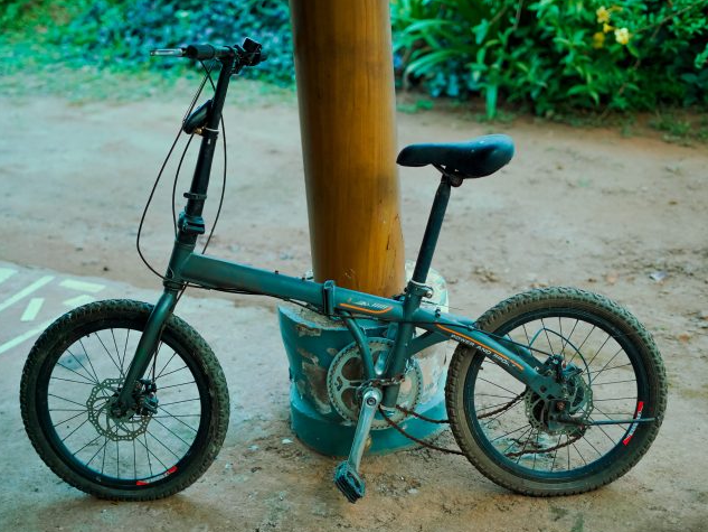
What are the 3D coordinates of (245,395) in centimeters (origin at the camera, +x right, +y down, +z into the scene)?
(-51, 61, 397)

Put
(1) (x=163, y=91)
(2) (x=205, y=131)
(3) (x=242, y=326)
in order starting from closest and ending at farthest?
(2) (x=205, y=131), (3) (x=242, y=326), (1) (x=163, y=91)

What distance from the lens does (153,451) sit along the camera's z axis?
3624 millimetres

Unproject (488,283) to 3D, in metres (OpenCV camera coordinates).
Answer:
(0.77, 0.10, 4.91)

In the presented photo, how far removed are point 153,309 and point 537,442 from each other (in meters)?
1.64

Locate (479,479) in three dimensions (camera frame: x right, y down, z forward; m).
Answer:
(0.50, 0.85, 3.40)

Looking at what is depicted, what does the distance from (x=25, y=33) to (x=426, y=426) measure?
8406mm

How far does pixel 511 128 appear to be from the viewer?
22.9 feet

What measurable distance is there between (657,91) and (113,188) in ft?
14.4

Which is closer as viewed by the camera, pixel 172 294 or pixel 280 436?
pixel 172 294

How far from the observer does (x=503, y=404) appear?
10.9 feet

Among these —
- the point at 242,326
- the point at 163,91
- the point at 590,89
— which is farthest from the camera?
the point at 163,91

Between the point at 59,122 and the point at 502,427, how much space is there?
545 centimetres

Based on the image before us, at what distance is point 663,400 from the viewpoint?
3.13 meters

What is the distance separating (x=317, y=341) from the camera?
3.32 meters

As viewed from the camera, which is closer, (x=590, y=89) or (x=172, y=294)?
(x=172, y=294)

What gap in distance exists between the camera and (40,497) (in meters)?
3.32

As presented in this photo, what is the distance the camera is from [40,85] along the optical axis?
850 cm

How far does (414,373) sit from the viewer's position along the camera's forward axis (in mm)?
3297

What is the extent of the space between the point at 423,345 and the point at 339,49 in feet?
3.67

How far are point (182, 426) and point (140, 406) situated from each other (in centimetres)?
61

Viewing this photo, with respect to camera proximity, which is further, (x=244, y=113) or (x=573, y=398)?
(x=244, y=113)

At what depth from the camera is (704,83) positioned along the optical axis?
6.72m
